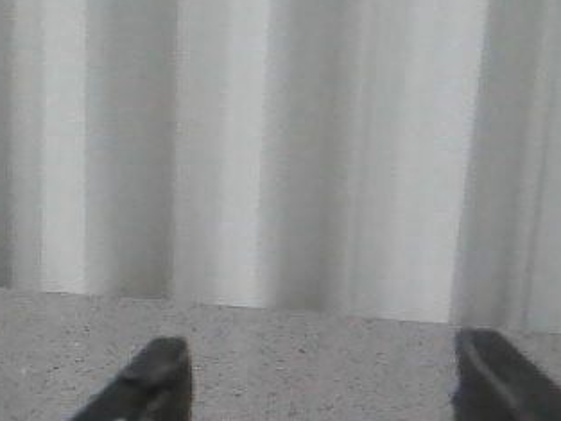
- Tell me if the spot at column 436, row 344 is beyond 90 cm from the camera.
A) No
B) Yes
- A)
- At what distance from the camera does the spot at column 214, row 54 appear?
A) 68.9 cm
B) 283.0 cm
C) 139.6 cm
- A)
- How far away does the spot at column 330, row 292 sit from the point where this was shot?
A) 73.2 cm
B) 39.0 cm
- A)
- Give me the range from the camera to the spot at column 280, row 60.
A) 68.5 cm
B) 182.1 cm
C) 296.9 cm
D) 111.7 cm
- A)
- Tell me how far it is between the spot at column 280, row 60 and the spot at column 436, row 344.
A) 13.6 cm
B) 24.9 cm
- B)
- How far is the spot at column 459, row 24 from where the picture was taken?
A) 66.0 cm
B) 35.4 cm
C) 123.1 cm
D) 19.0 cm
- A)
